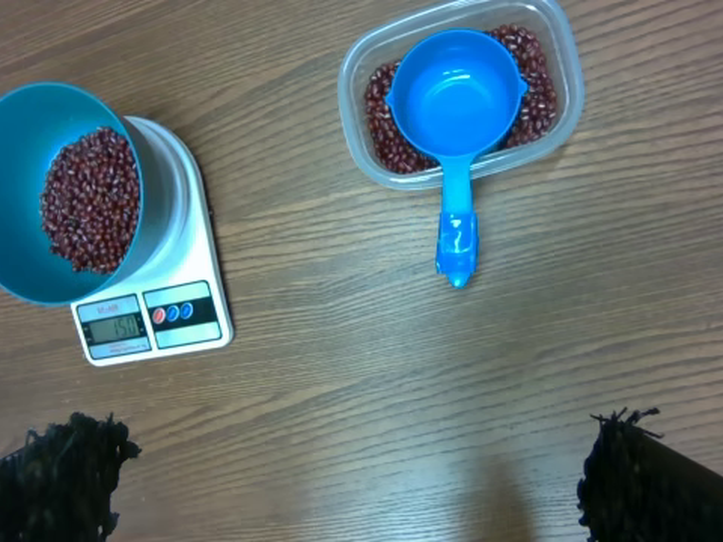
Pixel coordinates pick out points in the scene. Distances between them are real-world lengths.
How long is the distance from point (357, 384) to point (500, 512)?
6.26 inches

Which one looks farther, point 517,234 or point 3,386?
point 3,386

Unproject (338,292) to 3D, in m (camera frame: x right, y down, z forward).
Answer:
(-0.020, 0.019, 0.427)

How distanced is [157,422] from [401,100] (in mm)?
371

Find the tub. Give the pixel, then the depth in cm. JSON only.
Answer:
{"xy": [351, 109], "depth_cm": 34.6}

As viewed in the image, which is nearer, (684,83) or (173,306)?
(684,83)

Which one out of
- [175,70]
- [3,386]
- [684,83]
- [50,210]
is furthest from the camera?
[3,386]

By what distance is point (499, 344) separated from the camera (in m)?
0.402

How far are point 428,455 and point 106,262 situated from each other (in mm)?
321

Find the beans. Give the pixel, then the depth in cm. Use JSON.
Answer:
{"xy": [91, 196], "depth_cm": 40.4}

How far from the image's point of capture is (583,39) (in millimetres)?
378

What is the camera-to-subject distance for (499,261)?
0.398 m

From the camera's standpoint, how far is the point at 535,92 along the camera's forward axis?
346 mm

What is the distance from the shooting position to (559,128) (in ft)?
1.047

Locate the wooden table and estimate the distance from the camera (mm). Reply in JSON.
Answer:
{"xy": [377, 422], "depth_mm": 426}

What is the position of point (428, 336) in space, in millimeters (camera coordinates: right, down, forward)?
(56, 55, 413)

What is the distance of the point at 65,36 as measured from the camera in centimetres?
47.1

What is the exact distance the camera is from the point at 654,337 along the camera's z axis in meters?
0.377

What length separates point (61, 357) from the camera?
1.601ft

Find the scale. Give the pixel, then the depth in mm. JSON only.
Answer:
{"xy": [189, 196], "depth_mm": 423}

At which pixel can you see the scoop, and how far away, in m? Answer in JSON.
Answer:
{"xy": [455, 106], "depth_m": 0.371}

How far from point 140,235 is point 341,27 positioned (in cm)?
23.9
